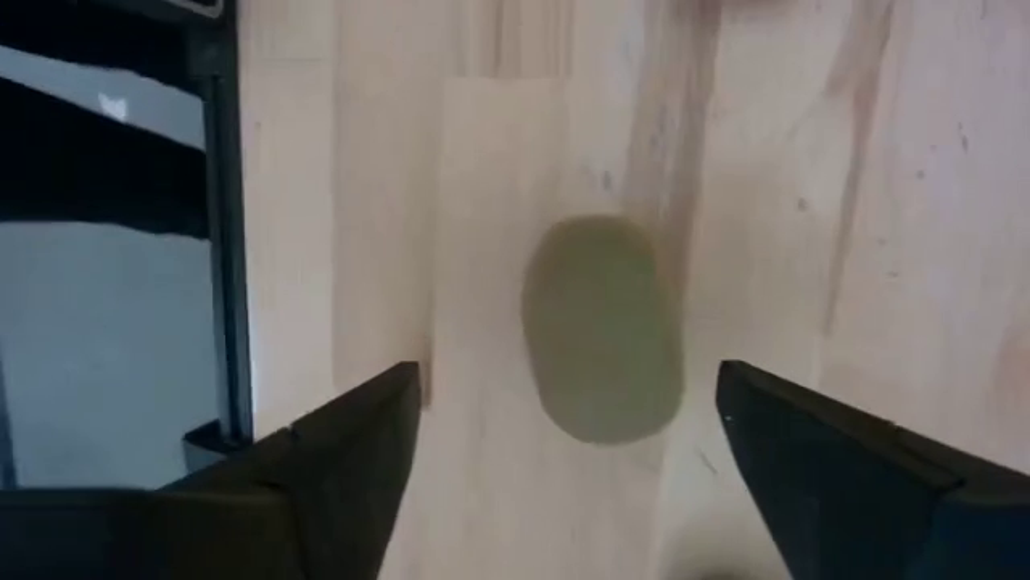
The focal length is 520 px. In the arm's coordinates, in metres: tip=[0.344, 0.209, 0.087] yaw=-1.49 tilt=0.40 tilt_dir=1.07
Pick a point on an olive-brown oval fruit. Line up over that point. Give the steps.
Olive-brown oval fruit: pixel (602, 332)
Going straight down, the gripper lands at: (624, 313)
Gap right in the image: about -0.008 m
Gap up in the image: about -0.007 m
Image right, in the arm's axes = (cos(yaw), sin(yaw)) = (cos(-1.49), sin(-1.49)) = (0.081, -0.997)
Image up, in the arm's axes = (-sin(yaw), cos(yaw)) = (0.997, 0.081)
Move = gap right * image right + gap up * image up = -0.008 * (0.081, -0.997) + (-0.007) * (0.997, 0.081) = (-0.008, 0.007) m
Goal = tip + move = (0.344, 0.209) + (-0.008, 0.007) = (0.336, 0.216) m
Length of the move = sqrt((-0.008)^2 + 0.007^2) = 0.011 m
Lined up already (within 0.02 m)? 0.011 < 0.02, so yes
